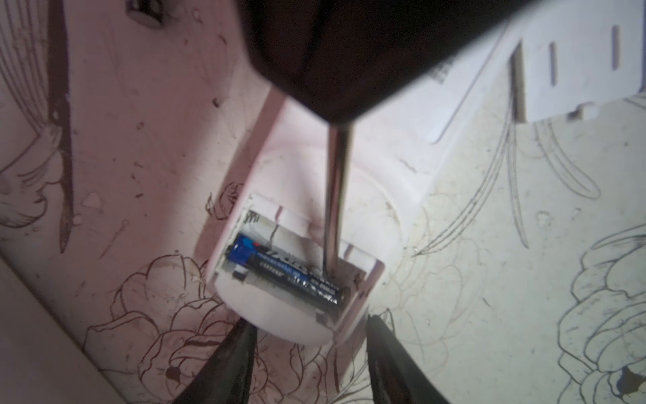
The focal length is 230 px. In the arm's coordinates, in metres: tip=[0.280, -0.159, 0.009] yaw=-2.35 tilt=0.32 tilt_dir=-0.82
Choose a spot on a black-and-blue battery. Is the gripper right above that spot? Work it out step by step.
Black-and-blue battery: pixel (270, 263)
Spot straight below the gripper: (308, 328)
Error right in the image ~ -0.013 m
Error up in the image ~ 0.032 m
Image right, in the arm's axes = (cos(yaw), sin(yaw)) = (cos(-2.35), sin(-2.35)) = (-0.703, -0.711)
Image up, in the arm's axes = (-sin(yaw), cos(yaw)) = (0.711, -0.703)
Move = error right * image right + error up * image up = -0.013 * (-0.703, -0.711) + 0.032 * (0.711, -0.703) = (0.032, -0.013) m
New position = tip + move = (0.280, -0.159) + (0.032, -0.013) = (0.312, -0.172) m
Distance to move = sqrt(0.032**2 + (-0.013)**2) = 0.035 m
Lined up (within 0.02 m)? 0.035 >= 0.02, so no
